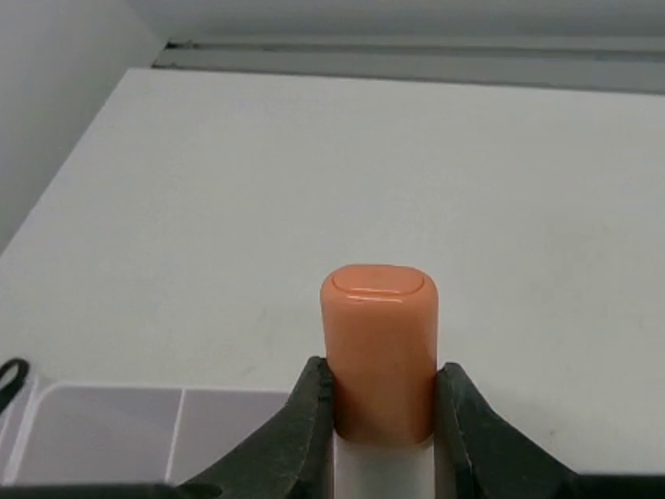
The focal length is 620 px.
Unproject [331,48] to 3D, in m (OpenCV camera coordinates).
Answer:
(0.000, -0.164, 0.521)

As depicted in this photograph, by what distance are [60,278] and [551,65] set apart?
0.403 meters

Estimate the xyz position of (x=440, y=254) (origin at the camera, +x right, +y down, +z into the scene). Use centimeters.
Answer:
(5.9, 0.3, 33.3)

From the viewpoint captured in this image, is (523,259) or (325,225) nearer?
(523,259)

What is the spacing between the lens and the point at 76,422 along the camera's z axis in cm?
23.0

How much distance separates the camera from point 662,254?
0.266m

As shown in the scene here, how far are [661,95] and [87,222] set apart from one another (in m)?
0.442

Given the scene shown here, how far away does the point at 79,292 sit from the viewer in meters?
0.496

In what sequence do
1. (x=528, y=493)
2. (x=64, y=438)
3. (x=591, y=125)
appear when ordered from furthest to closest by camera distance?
(x=591, y=125) → (x=64, y=438) → (x=528, y=493)

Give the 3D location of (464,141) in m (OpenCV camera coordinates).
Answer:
(0.078, -0.063, 0.364)

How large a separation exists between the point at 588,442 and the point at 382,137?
232 millimetres

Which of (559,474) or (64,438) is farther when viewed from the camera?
(64,438)

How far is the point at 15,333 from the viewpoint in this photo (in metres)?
0.515

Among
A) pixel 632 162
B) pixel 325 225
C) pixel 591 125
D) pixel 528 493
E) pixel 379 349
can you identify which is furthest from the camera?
pixel 325 225

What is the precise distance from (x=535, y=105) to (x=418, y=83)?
90mm

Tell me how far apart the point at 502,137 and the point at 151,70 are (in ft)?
1.297

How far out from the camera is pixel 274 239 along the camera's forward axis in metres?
0.409

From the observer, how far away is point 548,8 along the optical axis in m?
0.394

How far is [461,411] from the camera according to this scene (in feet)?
0.346

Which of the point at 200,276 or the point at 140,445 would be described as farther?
the point at 200,276

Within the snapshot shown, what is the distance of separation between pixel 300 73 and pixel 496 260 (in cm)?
26.2

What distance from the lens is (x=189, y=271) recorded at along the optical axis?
0.439 metres

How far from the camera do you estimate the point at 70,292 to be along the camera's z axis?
0.503m
